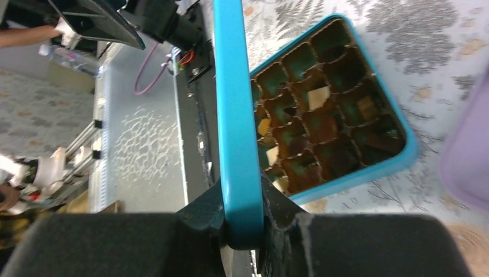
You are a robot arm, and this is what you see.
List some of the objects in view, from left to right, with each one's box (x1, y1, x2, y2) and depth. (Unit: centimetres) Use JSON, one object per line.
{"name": "beige block", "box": [266, 146, 279, 166], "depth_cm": 34.4}
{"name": "beige block", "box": [308, 87, 330, 110], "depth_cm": 31.6}
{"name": "purple plastic tray", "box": [438, 67, 489, 211], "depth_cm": 22.7}

